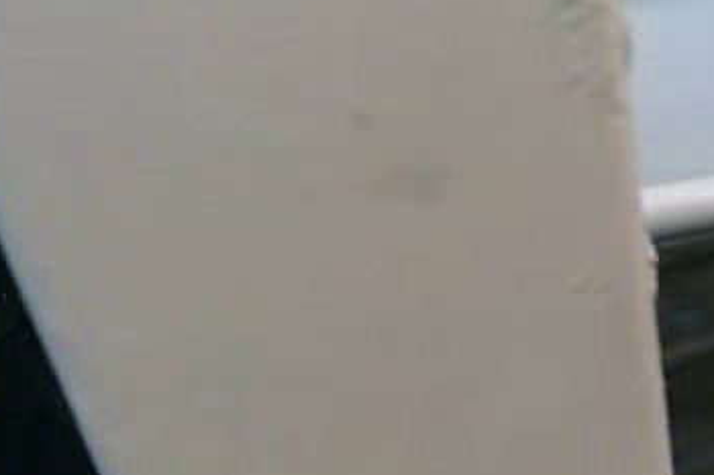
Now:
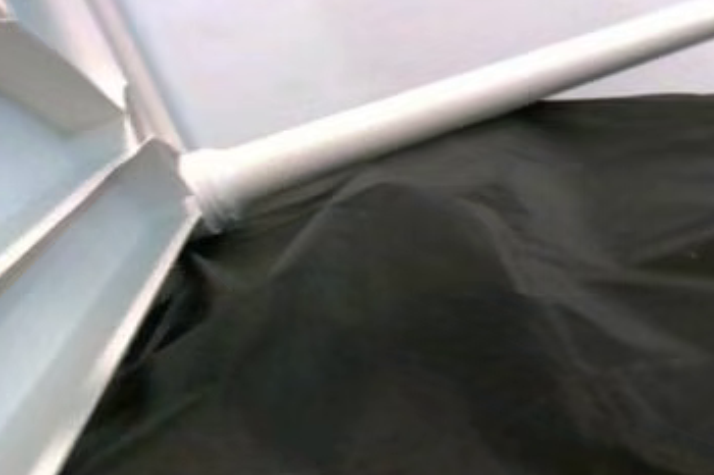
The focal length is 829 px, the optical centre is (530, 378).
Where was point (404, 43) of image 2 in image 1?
out of view
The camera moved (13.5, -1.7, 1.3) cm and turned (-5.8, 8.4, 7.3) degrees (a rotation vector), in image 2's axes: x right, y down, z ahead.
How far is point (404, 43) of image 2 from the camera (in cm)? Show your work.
Same point in image 1: out of view, so can't triangulate
Depth by eye ≈ 59.5 cm
